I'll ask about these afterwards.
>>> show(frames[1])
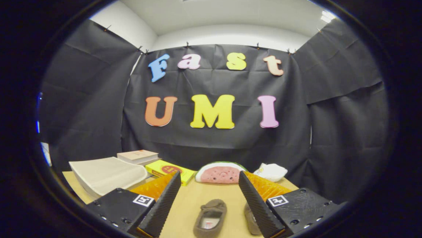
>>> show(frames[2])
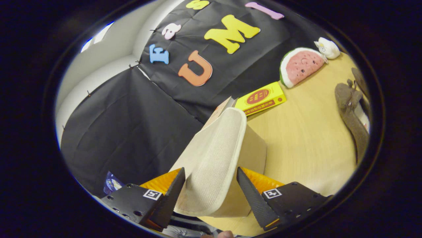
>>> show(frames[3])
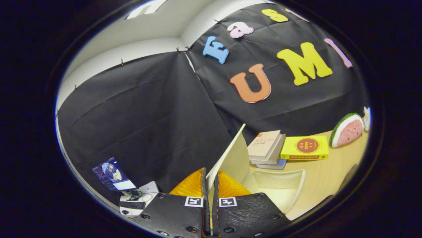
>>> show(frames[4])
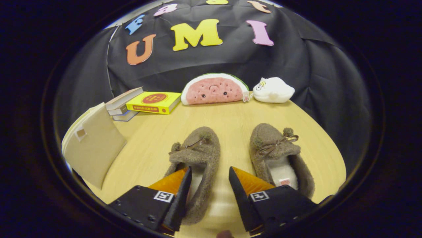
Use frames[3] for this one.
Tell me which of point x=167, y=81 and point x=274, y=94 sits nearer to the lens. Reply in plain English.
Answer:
It looks like point x=274, y=94 is nearer.
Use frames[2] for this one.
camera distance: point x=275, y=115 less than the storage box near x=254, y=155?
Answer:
No.
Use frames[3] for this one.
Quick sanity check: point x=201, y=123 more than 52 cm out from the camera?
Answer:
Yes.
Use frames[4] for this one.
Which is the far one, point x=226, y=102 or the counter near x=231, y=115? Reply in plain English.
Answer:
Looks like point x=226, y=102.
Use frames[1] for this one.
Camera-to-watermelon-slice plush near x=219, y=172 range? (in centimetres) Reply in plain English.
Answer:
56.4 cm, roughly.
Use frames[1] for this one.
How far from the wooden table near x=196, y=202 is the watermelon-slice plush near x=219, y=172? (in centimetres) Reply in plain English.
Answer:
23.4 cm
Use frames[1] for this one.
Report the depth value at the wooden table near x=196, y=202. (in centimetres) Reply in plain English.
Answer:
Depth: 36.6 cm.
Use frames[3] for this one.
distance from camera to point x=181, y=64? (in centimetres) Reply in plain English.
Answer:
About 96.0 cm.
